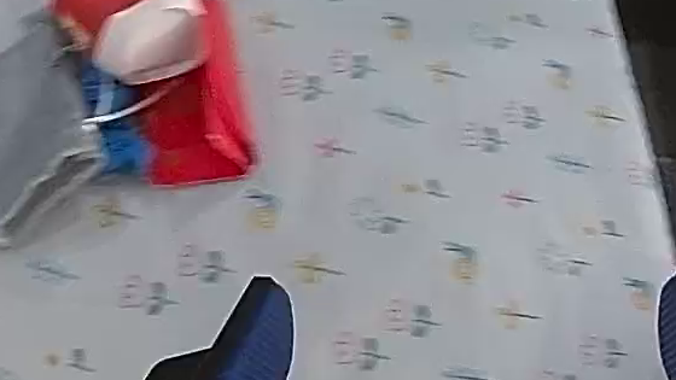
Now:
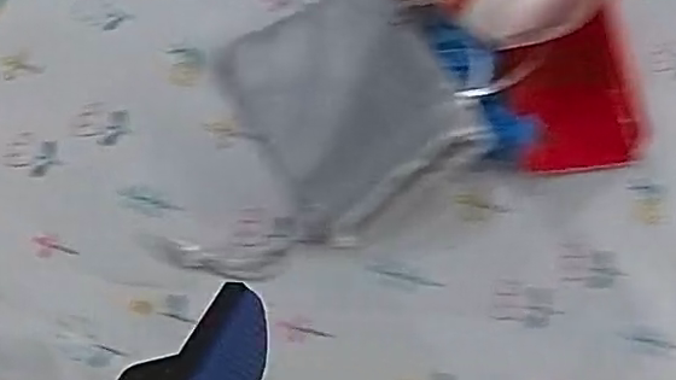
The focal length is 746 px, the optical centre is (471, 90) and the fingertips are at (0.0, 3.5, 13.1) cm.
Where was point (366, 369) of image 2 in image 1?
[19, 344]
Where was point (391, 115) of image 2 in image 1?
[36, 140]
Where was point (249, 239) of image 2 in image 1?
out of view
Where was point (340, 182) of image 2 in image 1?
[0, 196]
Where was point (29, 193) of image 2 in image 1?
out of view
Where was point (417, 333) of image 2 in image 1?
[59, 316]
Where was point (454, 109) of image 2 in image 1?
[78, 133]
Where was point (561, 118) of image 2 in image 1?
[184, 140]
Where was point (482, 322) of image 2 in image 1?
[110, 309]
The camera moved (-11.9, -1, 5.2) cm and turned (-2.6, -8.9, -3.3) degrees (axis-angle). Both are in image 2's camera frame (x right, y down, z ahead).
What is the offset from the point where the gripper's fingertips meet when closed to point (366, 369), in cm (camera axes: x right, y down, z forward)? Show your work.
Same point in image 1: (19, 344)
Lens distortion: too large to triangulate
Depth by eye ≈ 24.2 cm
Right of the camera ≈ -3.6 cm
Down from the camera ≈ 9.6 cm
Offset = (right, down, depth) - fingertips = (-3.6, 9.6, 24.2) - (0.0, 3.5, 13.1) = (-3.6, 6.1, 11.1) cm
Is that point where the fingertips would close? no
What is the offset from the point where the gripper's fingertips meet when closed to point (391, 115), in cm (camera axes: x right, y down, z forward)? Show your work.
Same point in image 1: (36, 140)
Lens distortion: too large to triangulate
Depth by eye ≈ 27.3 cm
Right of the camera = (x - centre x) * depth / focal length = (391 - 471) * 27.3 / 746 = -2.9 cm
Down from the camera = (y - centre y) * depth / focal length = (115 - 90) * 27.3 / 746 = 0.9 cm
Offset = (right, down, depth) - fingertips = (-2.9, 0.9, 27.3) - (0.0, 3.5, 13.1) = (-2.9, -2.6, 14.2) cm
Is that point where the fingertips would close? no
